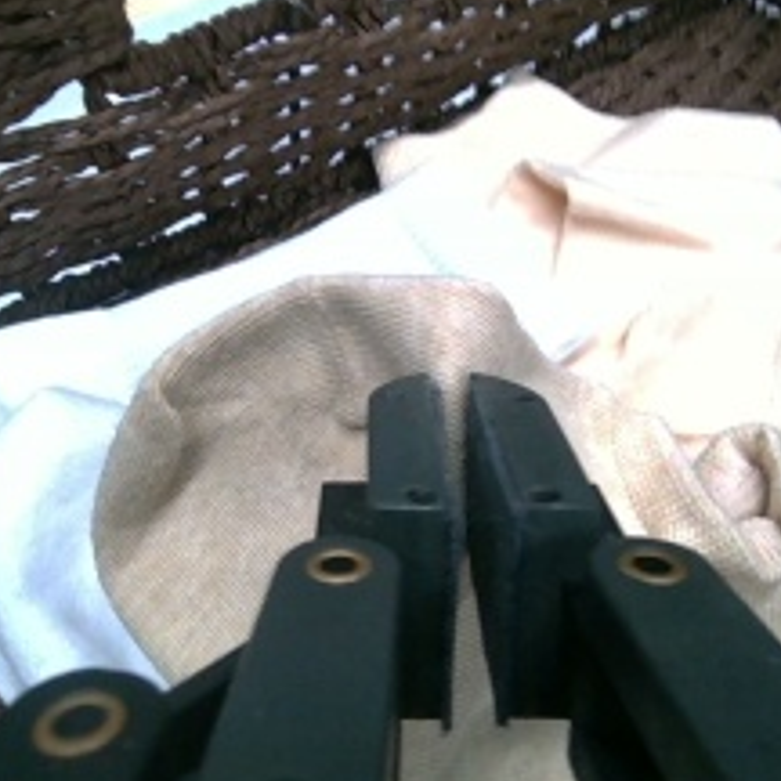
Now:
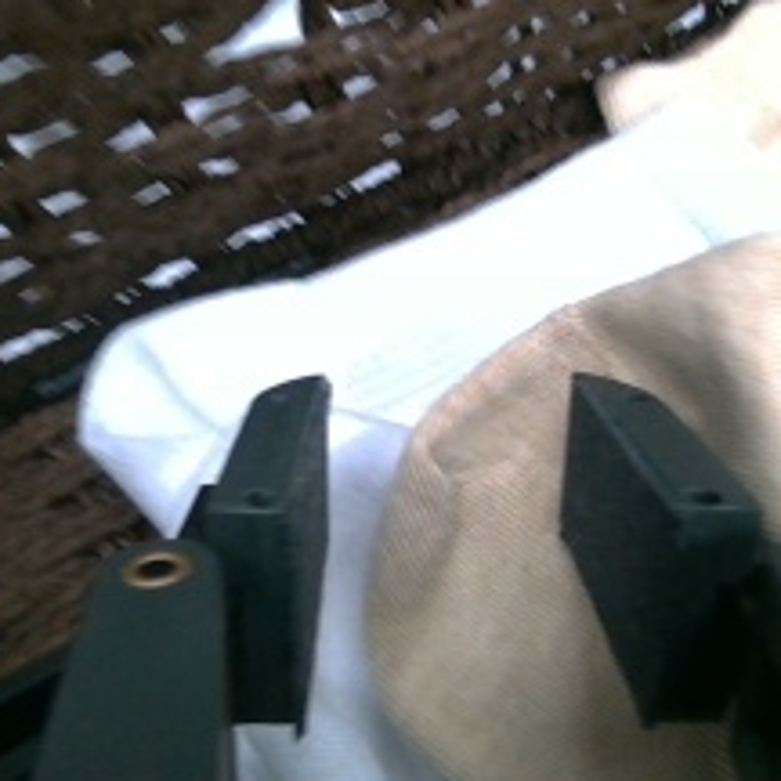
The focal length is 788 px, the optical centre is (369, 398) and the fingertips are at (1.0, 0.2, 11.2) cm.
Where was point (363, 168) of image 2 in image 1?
[172, 217]
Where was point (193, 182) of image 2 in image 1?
[1, 226]
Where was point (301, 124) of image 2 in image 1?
[87, 180]
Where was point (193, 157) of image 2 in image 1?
out of view
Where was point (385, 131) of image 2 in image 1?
[186, 188]
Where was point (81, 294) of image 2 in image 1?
out of view
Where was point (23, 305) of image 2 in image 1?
out of view
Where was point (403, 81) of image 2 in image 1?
[176, 148]
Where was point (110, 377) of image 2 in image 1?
out of view
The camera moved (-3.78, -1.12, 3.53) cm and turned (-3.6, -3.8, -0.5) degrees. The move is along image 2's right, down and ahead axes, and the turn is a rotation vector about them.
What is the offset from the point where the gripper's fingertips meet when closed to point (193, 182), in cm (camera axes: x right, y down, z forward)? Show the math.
Match in image 1: (1, 226)
Lens distortion: small
Without the rotation = (1, 226) rotated by (3.6, 3.8, 0.5) degrees = (59, 176)
Shift in x = 59 - 193 = -134 px
Pixels from centre = 59 - 369 = -310 px
Depth = (focal length * move right - pixels from centre * move ahead) / shift = (788 * (-3.78) - (-310) * 3.53) / (-134) = (-2978.64 - (-1094.3)) / (-134) = -1884.34 / (-134) = 14.1 cm
Right of the camera = (x - centre x) * depth / focal length = (193 - 369) * 14.1 / 788 = -3.1 cm
Down from the camera = (y - centre y) * depth / focal length = (182 - 398) * 14.1 / 788 = -3.9 cm
From the fingertips = (right, down, depth) - fingertips = (-3.1, -3.9, 14.1) - (1.0, 0.2, 11.2) = (-4.1, -4.1, 2.9) cm
Between the fingers? no
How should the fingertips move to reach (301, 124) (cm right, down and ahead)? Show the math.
Match in image 1: (87, 180)
Lens distortion: small
Without the rotation = (87, 180) rotated by (3.6, 3.8, 0.5) degrees = (142, 129)
Shift in x = 142 - 301 = -159 px
Pixels from centre = 142 - 369 = -227 px
Depth = (focal length * move right - pixels from centre * move ahead) / shift = (788 * (-3.78) - (-227) * 3.53) / (-159) = (-2978.64 - (-801.31)) / (-159) = -2177.33 / (-159) = 13.7 cm
Right of the camera = (x - centre x) * depth / focal length = (301 - 369) * 13.7 / 788 = -1.2 cm
Down from the camera = (y - centre y) * depth / focal length = (124 - 398) * 13.7 / 788 = -4.8 cm
From the fingertips = (right, down, depth) - fingertips = (-1.2, -4.8, 13.7) - (1.0, 0.2, 11.2) = (-2.2, -5.0, 2.5) cm
Between the fingers? no
